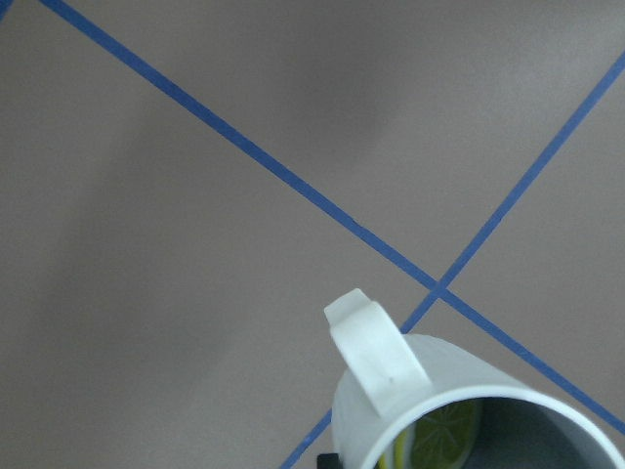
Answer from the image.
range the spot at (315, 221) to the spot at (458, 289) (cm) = 14.2
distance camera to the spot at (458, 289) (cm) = 40.1
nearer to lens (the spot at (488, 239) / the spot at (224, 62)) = spot at (224, 62)
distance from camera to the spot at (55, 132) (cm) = 33.9
